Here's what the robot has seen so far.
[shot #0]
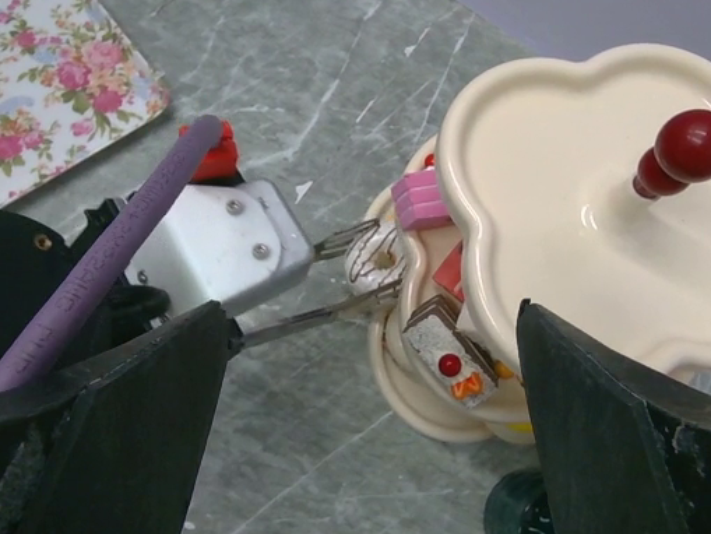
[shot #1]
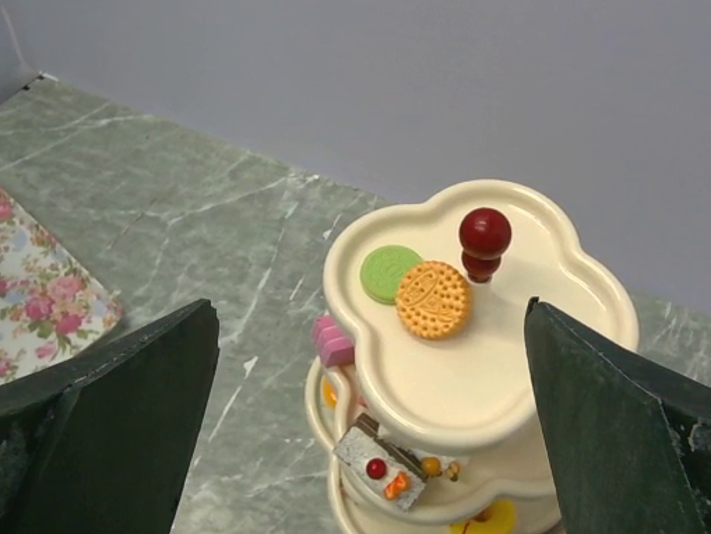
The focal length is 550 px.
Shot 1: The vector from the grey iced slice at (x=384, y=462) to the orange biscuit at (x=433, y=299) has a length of 4.6 inches.
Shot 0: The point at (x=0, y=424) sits 2.8 inches from the camera.
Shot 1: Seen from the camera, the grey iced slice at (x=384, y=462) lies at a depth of 14.5 inches.
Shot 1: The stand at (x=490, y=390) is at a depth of 12.7 inches.
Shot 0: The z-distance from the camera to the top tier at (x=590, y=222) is 10.9 inches.
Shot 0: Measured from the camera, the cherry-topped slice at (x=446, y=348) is 13.0 inches away.
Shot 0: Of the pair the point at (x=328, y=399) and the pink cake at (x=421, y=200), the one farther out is the point at (x=328, y=399).
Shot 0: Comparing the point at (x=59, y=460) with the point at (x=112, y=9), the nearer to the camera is the point at (x=59, y=460).
